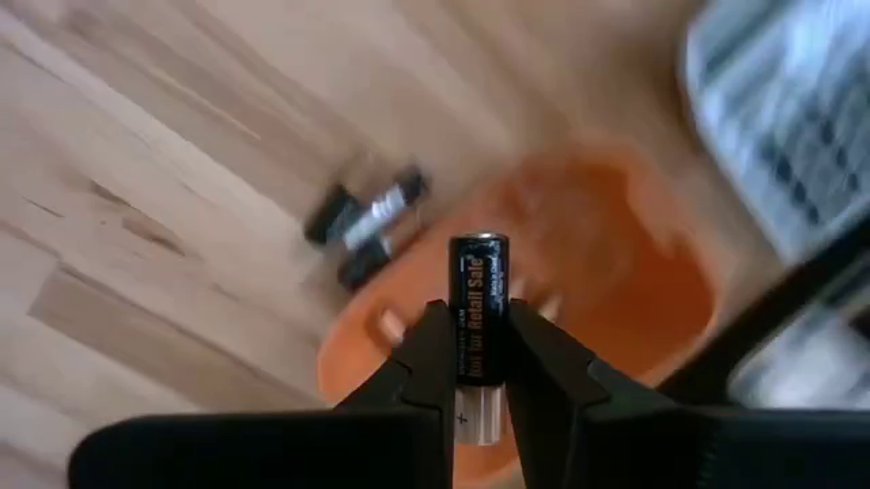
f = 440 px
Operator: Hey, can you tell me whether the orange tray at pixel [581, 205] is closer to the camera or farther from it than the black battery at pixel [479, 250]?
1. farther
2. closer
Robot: 1
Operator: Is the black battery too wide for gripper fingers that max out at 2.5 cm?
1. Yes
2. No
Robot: 2
